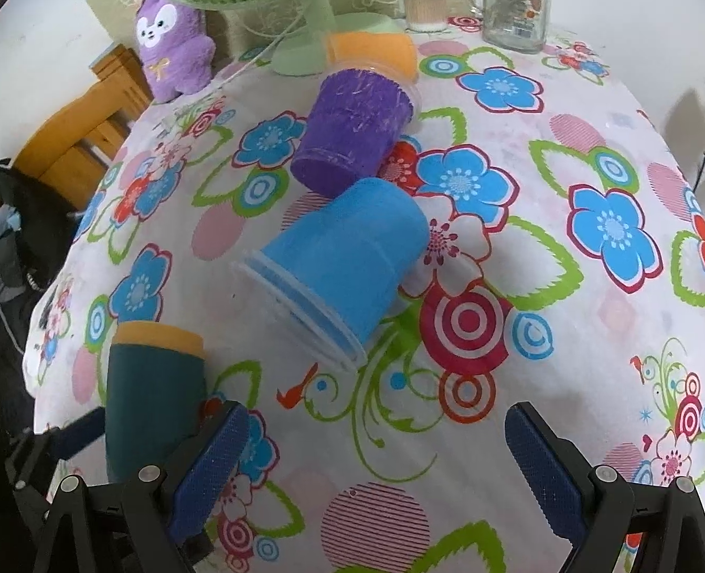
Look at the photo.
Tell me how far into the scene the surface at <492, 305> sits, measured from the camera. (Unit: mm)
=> The camera sees the surface at <492, 305> at a depth of 165 millimetres.
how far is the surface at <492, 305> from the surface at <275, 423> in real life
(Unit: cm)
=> Measured point to point, the surface at <275, 423> and the surface at <492, 305> are 13.9 centimetres apart.
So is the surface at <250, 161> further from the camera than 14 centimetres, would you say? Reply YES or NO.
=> YES
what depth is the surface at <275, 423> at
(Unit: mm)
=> The surface at <275, 423> is at a depth of 168 millimetres.
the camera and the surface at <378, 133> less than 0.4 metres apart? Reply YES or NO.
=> YES
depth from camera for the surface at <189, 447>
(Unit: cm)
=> Relative to the camera, the surface at <189, 447> sits at a depth of 7.9 centimetres.
